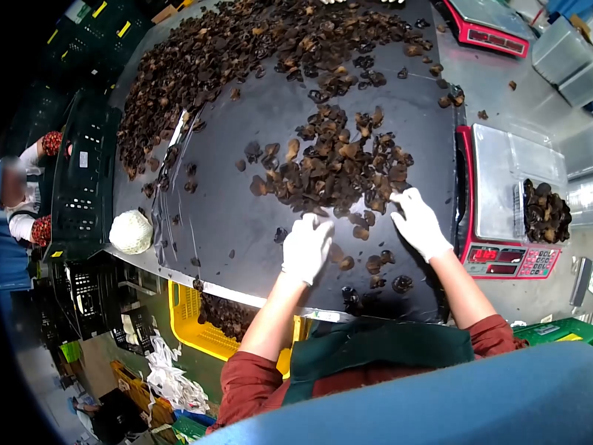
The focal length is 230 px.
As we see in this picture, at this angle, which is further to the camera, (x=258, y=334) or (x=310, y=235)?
(x=310, y=235)

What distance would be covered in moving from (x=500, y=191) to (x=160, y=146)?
2.806 feet

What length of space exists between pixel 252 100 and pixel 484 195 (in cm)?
55.7

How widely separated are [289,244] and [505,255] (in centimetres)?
43.0

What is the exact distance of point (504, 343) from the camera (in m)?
0.175

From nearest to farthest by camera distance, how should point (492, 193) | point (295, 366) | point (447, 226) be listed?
1. point (295, 366)
2. point (492, 193)
3. point (447, 226)

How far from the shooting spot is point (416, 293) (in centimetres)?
40.3

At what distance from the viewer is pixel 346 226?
17.43 inches

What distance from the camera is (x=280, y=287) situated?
37.1cm

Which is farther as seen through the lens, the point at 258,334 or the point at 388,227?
the point at 388,227

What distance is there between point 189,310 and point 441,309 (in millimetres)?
989

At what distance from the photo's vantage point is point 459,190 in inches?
15.18

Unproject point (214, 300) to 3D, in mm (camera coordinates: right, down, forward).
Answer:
(-373, 333, 919)

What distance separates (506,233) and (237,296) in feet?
1.875

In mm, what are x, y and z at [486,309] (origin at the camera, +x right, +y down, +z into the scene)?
(301, 145, 254)

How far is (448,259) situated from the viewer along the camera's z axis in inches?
12.34

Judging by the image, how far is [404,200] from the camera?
38.0 cm

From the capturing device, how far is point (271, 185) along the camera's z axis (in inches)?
18.22

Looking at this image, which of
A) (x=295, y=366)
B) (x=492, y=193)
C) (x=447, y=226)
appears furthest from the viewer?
(x=447, y=226)

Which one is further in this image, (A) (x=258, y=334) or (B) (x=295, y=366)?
(A) (x=258, y=334)

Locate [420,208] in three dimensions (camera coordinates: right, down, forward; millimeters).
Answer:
(217, -26, 360)

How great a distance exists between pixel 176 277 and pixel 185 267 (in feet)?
0.169

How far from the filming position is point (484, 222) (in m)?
0.284
